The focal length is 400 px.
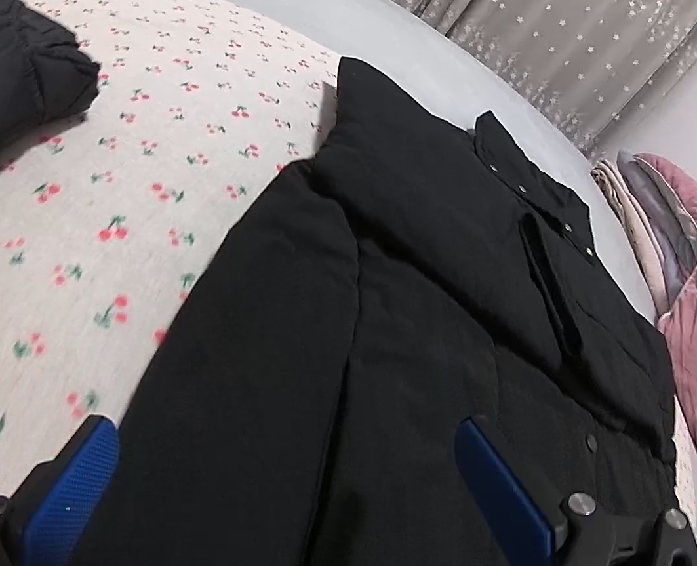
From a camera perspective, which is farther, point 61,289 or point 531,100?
point 531,100

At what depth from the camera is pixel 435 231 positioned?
0.816 feet

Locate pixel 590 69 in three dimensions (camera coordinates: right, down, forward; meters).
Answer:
(1.505, -1.279, 1.859)

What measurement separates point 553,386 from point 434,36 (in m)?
1.03

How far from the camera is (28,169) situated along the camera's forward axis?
158 mm

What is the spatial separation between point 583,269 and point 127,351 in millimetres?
444

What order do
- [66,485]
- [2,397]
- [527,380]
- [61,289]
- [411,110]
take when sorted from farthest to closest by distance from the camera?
[411,110] > [527,380] > [61,289] > [2,397] > [66,485]

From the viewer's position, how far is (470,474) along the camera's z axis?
0.10 meters

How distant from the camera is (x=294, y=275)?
0.19 metres

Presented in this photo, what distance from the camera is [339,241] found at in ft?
0.72

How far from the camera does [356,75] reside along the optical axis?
1.071 feet

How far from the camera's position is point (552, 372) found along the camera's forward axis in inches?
10.48

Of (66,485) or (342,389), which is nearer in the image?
(66,485)

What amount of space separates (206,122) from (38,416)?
21.7cm

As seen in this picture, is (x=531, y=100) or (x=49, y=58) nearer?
(x=49, y=58)

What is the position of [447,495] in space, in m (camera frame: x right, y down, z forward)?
(0.049, 0.095, 0.163)

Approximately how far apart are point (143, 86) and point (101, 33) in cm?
10.4

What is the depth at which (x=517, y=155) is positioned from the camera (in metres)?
0.51

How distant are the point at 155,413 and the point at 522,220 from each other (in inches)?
13.77

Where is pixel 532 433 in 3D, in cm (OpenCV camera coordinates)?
(12.0, 9.2, 22.6)

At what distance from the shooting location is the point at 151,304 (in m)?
0.16

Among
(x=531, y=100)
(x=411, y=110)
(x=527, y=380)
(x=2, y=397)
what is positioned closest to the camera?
(x=2, y=397)

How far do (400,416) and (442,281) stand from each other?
9.8 cm
